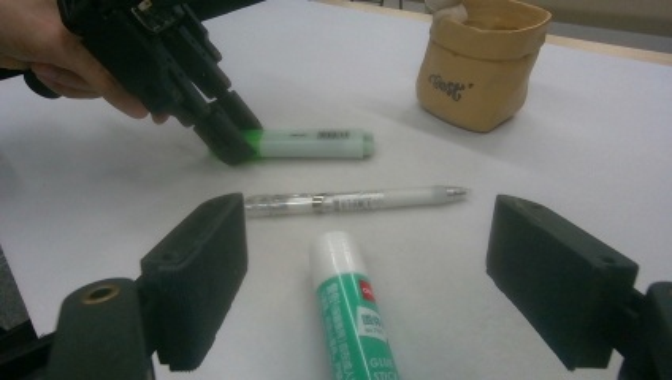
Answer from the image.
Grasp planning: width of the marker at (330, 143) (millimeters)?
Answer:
19 millimeters
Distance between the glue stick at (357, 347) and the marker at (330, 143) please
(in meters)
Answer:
0.155 meters
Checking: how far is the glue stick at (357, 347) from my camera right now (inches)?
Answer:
5.0 inches
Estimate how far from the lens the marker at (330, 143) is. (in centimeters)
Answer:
25.0 centimeters
